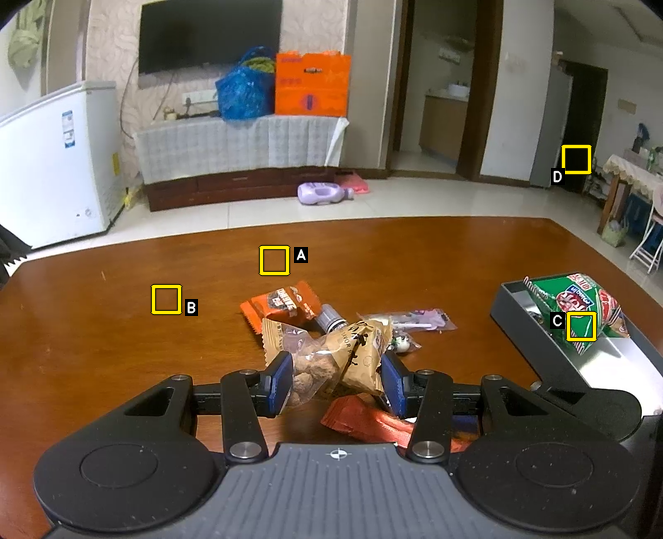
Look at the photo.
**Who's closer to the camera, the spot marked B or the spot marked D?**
the spot marked B

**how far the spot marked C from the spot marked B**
46.6 centimeters

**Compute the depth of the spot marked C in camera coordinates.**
24.9 centimeters

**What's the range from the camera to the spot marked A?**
40.6 centimeters

